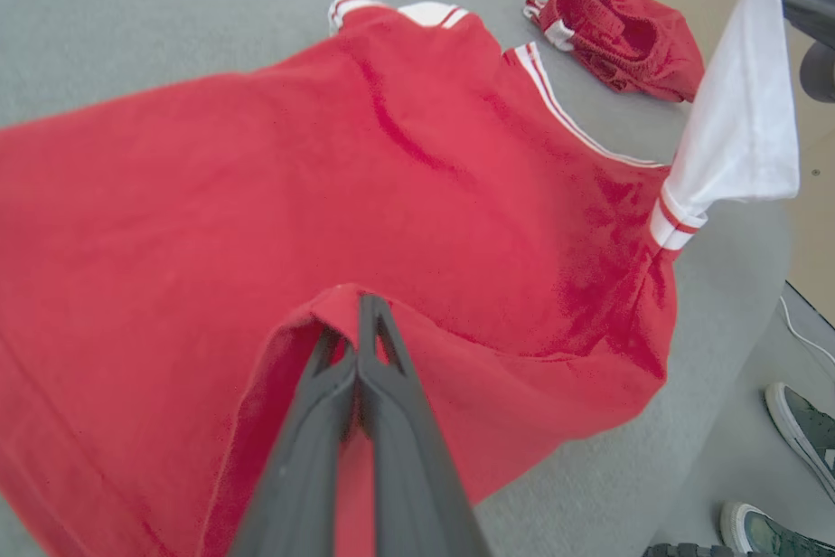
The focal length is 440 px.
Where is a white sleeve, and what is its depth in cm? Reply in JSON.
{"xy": [737, 113], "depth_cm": 19.6}
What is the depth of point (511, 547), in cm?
17.8
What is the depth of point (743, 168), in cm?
19.8
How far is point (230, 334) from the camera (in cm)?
16.8
